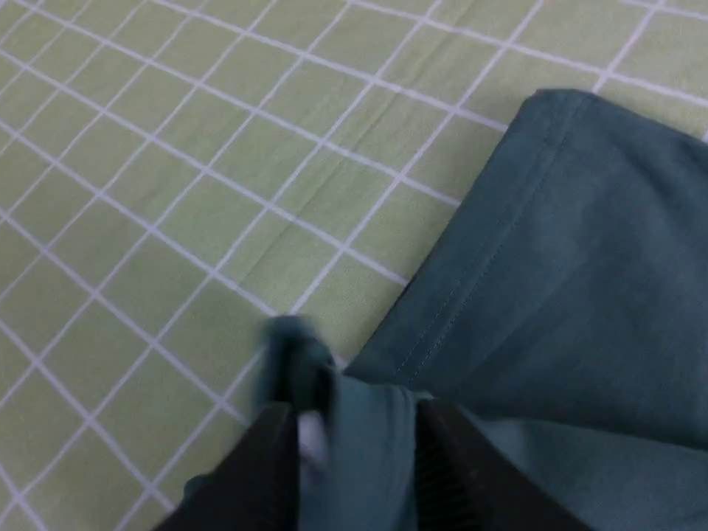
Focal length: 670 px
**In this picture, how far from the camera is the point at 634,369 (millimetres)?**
204 millimetres

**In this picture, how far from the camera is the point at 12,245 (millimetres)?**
322 millimetres

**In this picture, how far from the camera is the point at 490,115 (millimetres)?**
269 millimetres

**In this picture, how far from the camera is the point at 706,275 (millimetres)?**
212 millimetres

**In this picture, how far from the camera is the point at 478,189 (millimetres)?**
241 millimetres

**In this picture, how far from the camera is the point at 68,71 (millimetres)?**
382 millimetres

